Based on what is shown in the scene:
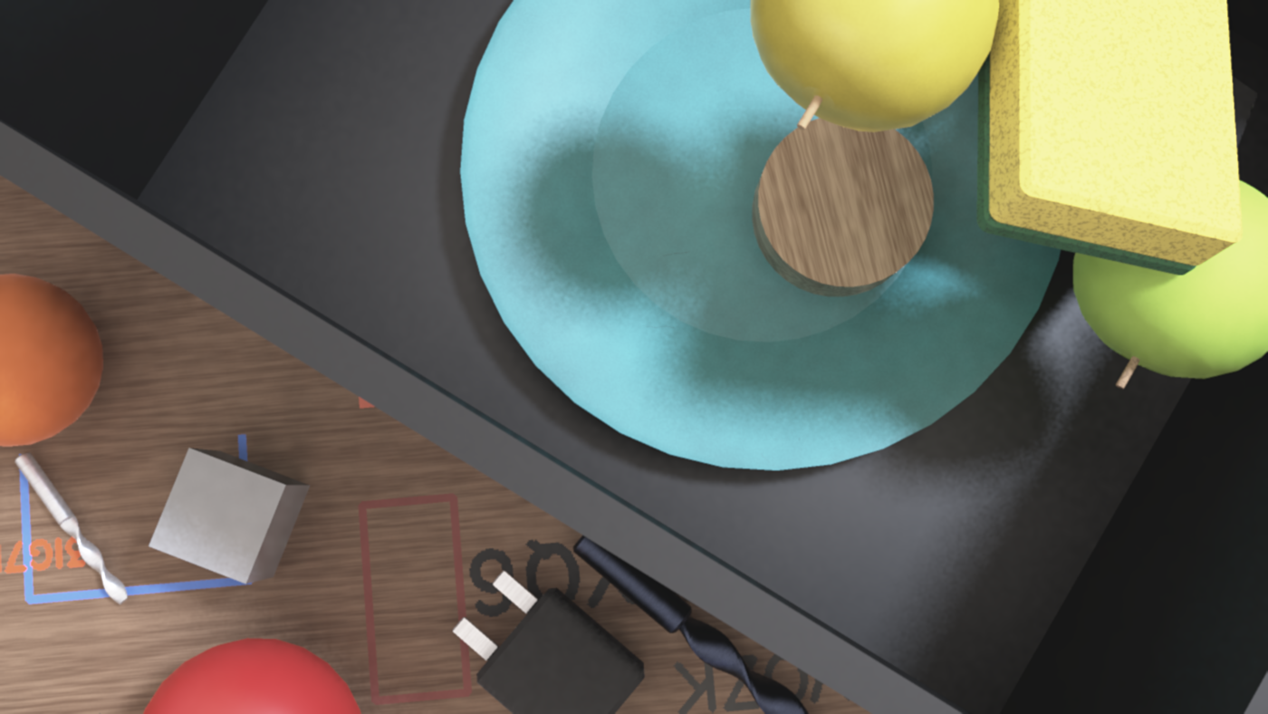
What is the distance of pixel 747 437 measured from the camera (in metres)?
0.495

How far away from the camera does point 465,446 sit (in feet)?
1.128

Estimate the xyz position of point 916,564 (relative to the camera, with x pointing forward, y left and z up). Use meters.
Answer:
(0.507, -0.105, -0.077)

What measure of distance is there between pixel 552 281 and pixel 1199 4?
9.27 inches

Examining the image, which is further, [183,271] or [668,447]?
[668,447]

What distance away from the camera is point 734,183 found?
51.6cm

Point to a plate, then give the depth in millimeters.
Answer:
(674, 264), 513 millimeters

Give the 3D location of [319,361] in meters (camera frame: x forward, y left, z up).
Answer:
(0.346, 0.080, -0.001)

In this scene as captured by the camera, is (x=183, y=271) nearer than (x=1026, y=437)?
Yes

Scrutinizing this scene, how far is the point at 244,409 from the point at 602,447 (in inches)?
5.36

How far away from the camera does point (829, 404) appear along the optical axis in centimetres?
49.9

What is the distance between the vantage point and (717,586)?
0.340m

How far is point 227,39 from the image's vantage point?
0.514 m

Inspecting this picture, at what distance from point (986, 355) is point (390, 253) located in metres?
0.225

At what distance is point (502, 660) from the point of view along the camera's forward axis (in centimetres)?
48.2

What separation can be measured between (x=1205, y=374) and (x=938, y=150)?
14.9 cm

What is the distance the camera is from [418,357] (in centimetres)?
51.4
